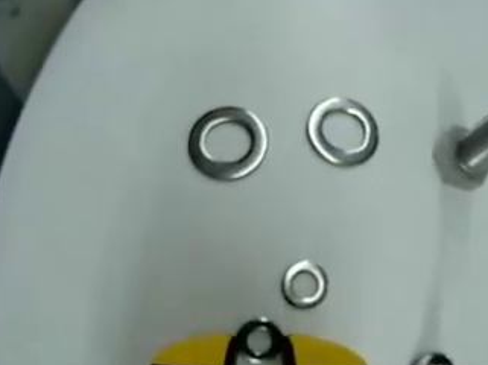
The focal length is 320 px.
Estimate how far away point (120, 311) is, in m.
0.125
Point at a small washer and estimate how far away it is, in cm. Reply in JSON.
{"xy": [228, 114], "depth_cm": 14.9}
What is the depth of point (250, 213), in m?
0.137
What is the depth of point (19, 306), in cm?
12.5
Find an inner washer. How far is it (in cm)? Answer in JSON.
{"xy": [306, 266], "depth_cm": 13.0}
